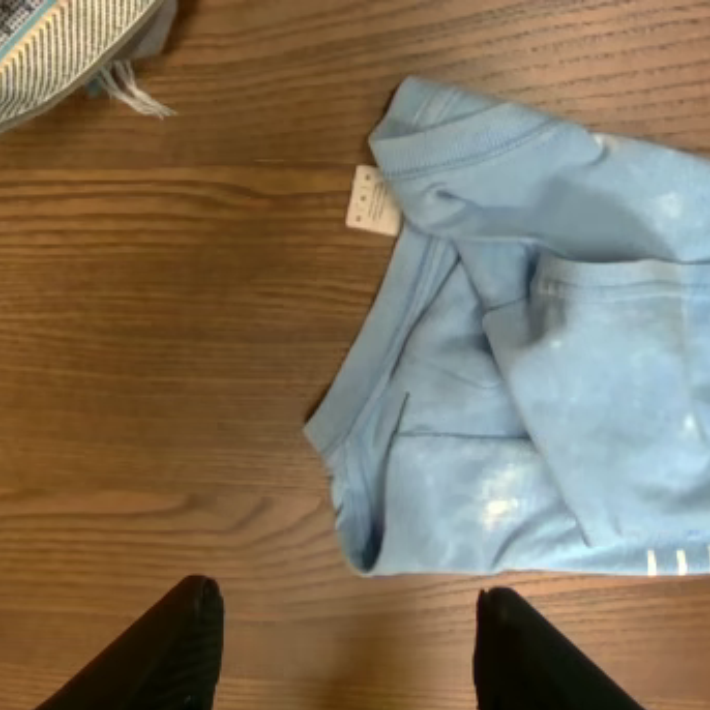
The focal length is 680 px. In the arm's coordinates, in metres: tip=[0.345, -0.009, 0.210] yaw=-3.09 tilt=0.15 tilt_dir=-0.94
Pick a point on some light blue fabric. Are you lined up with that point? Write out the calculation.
Light blue fabric: pixel (673, 383)
Where the gripper would land: (391, 291)
Offset right in the picture ≈ 0.128 m
Offset up in the picture ≈ -0.039 m
Picture right, in the arm's axes = (cos(yaw), sin(yaw)) = (cos(-3.09), sin(-3.09)) = (-0.999, -0.052)
Picture up, in the arm's axes = (-sin(yaw), cos(yaw)) = (0.052, -0.999)
Move = offset right × picture right + offset up × picture up = 0.128 × (-0.999, -0.052) + (-0.039) × (0.052, -0.999) = (-0.130, 0.032) m
New position = tip + move = (0.345, -0.009) + (-0.130, 0.032) = (0.215, 0.023) m
Length of the move = √((-0.130)² + 0.032²) = 0.134 m
Lined up (within 0.02 m)? 0.134 ≥ 0.02, so no
